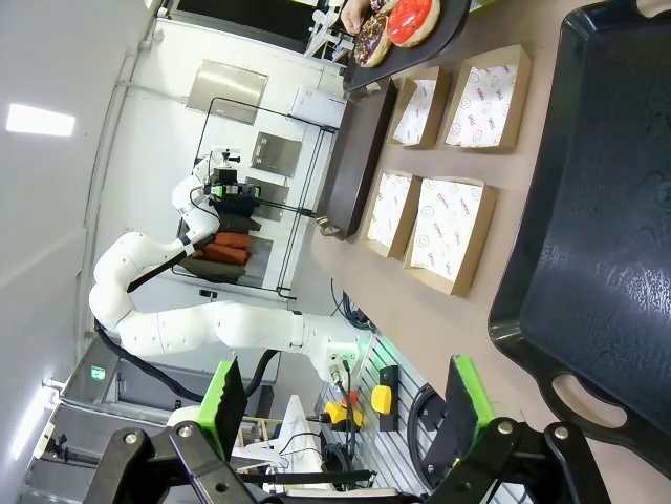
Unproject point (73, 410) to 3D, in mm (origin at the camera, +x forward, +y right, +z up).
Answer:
(2846, -2533, -1434)

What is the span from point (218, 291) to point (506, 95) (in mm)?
4203

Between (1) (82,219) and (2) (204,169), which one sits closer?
(2) (204,169)

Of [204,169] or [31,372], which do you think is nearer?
[204,169]

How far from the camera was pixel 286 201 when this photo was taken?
14.115 feet

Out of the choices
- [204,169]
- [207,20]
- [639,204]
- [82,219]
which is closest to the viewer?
[639,204]

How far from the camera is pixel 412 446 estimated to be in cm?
69.0

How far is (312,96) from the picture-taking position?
3.96m

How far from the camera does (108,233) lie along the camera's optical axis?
3795 mm

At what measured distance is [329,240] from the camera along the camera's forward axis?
3.287 feet

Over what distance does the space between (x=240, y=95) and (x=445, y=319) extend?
13.488 feet

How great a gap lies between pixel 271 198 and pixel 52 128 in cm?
250.5

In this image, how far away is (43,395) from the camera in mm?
2754

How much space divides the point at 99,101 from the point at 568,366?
13.030 ft

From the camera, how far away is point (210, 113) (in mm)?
3857

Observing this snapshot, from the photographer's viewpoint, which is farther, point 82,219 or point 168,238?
point 168,238

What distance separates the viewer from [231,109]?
3.91 metres

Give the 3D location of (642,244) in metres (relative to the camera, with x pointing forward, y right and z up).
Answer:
(0.242, 0.252, 0.014)

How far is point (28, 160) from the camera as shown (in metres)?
2.02

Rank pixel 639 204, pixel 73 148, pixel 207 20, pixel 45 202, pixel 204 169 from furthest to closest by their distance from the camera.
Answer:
pixel 207 20
pixel 73 148
pixel 45 202
pixel 204 169
pixel 639 204

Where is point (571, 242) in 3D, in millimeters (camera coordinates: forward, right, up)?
(315, 224, 18)

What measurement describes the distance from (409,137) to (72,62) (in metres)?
3.00

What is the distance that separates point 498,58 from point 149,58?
435.4 centimetres
